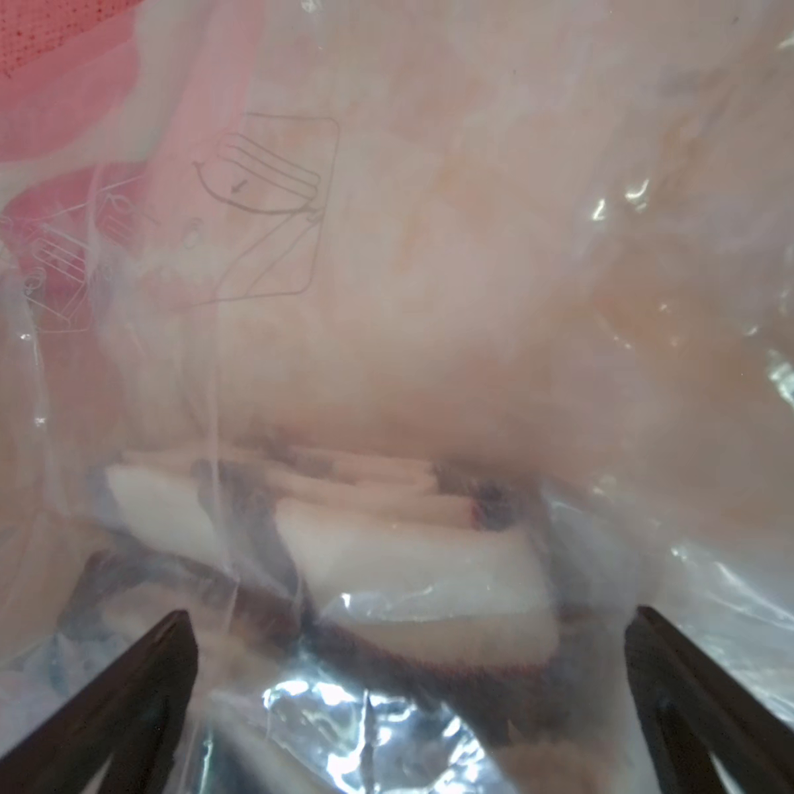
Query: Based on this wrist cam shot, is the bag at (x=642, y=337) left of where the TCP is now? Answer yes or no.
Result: no
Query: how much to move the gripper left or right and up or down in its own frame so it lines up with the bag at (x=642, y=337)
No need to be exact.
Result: Right 0.06 m, up 0.05 m.
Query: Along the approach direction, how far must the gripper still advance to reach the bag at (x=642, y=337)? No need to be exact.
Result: Roughly 0.04 m.
